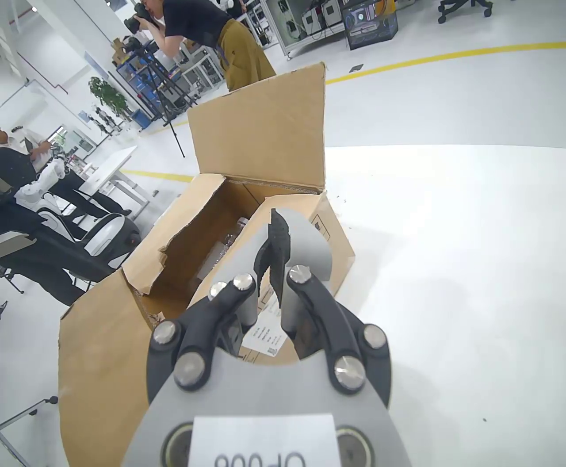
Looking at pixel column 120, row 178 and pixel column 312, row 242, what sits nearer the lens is pixel column 312, row 242.
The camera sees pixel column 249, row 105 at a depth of 27.0cm.
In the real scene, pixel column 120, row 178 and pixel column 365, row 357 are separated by 232.4cm, point to point.
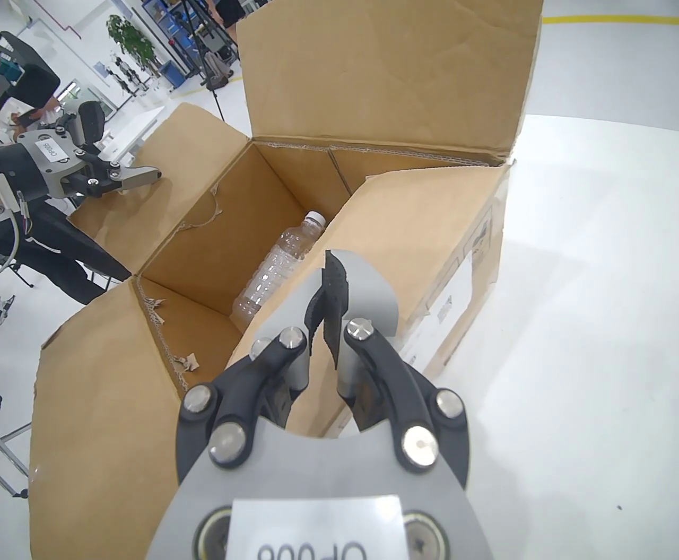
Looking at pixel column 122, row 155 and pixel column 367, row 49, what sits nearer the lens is pixel column 367, row 49.
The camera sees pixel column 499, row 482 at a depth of 18.7cm.
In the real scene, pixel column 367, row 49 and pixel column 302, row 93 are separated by 8.4cm, point to point.
